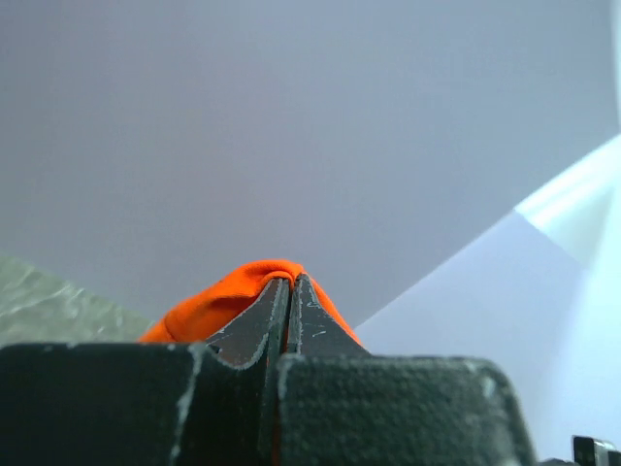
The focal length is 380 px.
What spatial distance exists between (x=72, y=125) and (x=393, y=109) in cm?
58.3

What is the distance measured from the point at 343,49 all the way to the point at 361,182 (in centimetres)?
28.3

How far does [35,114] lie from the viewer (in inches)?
23.66

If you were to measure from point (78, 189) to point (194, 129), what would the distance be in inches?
9.52

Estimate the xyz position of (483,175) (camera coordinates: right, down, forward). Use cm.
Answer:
(42.9, -14.8, 92.8)

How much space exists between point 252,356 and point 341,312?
3.462ft

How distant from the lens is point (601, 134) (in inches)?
37.33

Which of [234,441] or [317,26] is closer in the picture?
[234,441]

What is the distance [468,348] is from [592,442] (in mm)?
513

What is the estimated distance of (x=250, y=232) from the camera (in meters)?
0.852

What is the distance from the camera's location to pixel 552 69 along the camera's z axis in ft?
2.612

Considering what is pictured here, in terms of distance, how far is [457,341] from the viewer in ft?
3.149

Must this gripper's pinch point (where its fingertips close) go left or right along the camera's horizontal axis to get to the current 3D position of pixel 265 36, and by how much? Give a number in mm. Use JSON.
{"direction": "left", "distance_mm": 66}

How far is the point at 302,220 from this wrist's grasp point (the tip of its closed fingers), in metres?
0.724

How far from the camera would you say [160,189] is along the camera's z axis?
2.408 feet

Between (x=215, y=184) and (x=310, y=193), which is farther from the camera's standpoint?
(x=310, y=193)

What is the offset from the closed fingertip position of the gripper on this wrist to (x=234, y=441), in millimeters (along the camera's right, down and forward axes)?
(-5, 12, -95)

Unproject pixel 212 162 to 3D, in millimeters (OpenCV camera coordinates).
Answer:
(-185, -140, 731)

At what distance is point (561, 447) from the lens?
73.3 centimetres

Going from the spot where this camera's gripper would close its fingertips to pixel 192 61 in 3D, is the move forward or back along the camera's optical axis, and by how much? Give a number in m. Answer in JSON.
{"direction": "forward", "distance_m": 0.469}

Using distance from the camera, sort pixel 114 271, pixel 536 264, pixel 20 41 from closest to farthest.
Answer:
pixel 20 41
pixel 114 271
pixel 536 264

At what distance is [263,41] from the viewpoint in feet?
2.060

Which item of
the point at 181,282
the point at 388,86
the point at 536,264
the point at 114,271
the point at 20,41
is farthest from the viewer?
the point at 536,264

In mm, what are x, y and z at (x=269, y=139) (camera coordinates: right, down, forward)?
(-77, -185, 733)

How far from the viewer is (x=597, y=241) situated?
883mm

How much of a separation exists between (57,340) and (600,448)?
2.705ft

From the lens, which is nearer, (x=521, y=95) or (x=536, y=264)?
(x=521, y=95)
